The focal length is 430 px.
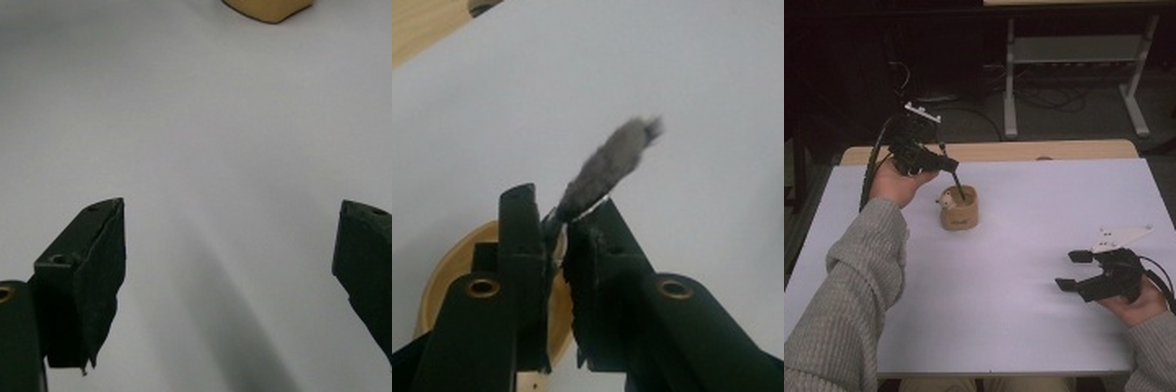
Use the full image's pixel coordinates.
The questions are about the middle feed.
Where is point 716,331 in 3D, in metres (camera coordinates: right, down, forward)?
(0.018, 0.020, 0.067)

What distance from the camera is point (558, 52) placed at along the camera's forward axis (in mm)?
356

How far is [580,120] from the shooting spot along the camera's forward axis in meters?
0.333

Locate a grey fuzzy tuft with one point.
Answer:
(607, 164)

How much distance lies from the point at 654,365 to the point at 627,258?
21 mm

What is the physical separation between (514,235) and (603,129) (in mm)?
256

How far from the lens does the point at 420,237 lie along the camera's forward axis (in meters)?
0.255

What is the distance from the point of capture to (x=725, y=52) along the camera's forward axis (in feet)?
1.360

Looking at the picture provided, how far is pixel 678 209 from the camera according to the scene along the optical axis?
326 mm

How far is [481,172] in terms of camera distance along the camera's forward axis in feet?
0.945

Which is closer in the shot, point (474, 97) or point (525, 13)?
point (474, 97)

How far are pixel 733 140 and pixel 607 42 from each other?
13.3cm

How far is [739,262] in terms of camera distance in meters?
0.323

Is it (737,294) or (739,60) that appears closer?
(737,294)

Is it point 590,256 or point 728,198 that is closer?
point 590,256

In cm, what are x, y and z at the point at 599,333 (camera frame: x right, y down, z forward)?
(0.2, 2.6, 8.4)

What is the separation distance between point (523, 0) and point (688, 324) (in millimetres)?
363

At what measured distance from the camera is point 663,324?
2.67 inches
